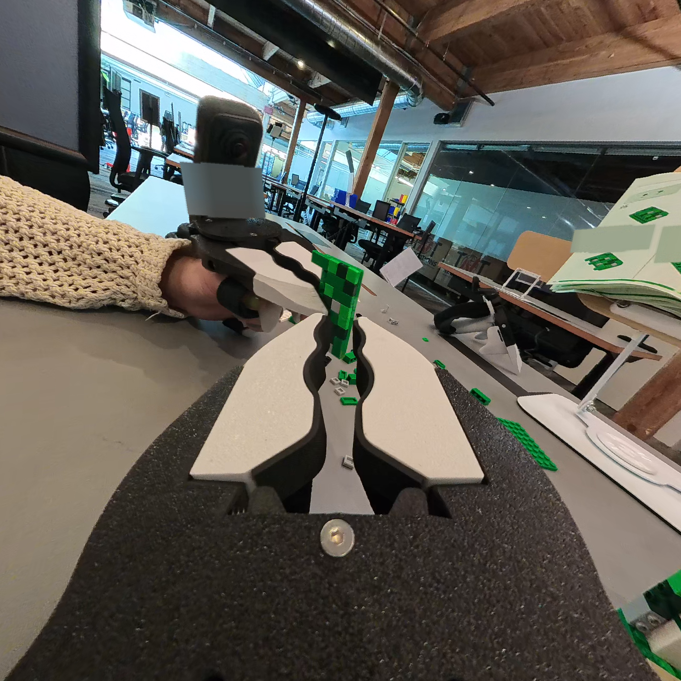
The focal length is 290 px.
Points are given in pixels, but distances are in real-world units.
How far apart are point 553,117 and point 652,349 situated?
3.619 meters

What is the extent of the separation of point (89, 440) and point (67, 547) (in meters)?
0.056

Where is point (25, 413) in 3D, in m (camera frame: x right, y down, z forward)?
(-0.174, 0.040, 0.157)

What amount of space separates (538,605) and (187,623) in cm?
5.1

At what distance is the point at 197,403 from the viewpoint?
80 millimetres

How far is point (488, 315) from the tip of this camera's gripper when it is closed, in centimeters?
47.7

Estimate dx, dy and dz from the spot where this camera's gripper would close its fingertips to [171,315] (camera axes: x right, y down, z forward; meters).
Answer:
(-0.167, -0.015, 0.138)

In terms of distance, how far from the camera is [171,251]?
0.877 feet

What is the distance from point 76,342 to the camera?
216 millimetres

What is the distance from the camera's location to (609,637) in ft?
0.139

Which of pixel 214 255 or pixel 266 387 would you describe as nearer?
pixel 266 387

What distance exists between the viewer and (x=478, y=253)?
4664mm

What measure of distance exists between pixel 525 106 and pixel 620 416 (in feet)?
14.319

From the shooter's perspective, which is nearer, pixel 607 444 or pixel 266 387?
pixel 266 387

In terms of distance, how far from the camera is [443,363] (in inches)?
17.15

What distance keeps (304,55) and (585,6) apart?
3.318 m

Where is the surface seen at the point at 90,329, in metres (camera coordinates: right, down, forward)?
(-0.203, -0.009, 0.232)

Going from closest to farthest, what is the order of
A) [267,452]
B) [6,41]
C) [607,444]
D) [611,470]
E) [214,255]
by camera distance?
[267,452] → [214,255] → [611,470] → [607,444] → [6,41]

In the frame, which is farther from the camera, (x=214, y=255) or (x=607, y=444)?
(x=607, y=444)

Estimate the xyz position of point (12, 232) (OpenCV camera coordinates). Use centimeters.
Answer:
(-26.0, -8.6, 22.6)

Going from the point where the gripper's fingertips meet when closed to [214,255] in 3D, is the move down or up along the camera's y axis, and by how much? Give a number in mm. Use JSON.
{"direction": "up", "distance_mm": 51}

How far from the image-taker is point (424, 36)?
3.841 meters

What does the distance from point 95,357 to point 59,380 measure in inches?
1.17

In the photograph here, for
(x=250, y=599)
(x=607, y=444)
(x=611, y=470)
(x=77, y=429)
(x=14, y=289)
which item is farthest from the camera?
(x=607, y=444)

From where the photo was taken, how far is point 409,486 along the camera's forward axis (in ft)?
0.210

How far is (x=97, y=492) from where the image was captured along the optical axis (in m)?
0.137

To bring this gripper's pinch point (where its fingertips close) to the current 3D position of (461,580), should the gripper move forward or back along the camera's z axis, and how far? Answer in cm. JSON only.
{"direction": "back", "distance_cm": 9.9}
